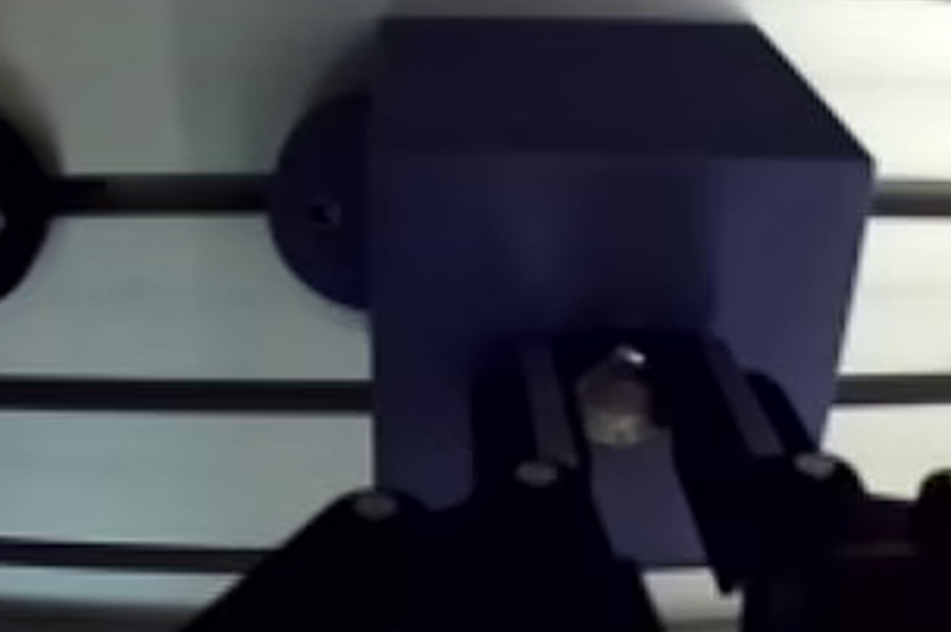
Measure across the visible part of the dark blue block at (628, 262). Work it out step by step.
Physical span ≈ 7.3 cm
Edge pixels: (370, 262), (855, 262)
Apparent span = 855 - 370 = 485 px
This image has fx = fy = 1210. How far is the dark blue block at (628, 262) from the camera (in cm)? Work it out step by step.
Depth = focal length * physical span / apparent span = 1210 * 7.3 / 485 = 18.2 cm
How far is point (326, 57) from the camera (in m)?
0.23
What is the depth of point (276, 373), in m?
0.27
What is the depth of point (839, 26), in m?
0.23
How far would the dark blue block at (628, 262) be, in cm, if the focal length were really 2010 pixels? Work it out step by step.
Depth = focal length * physical span / apparent span = 2010 * 7.3 / 485 = 30.3 cm
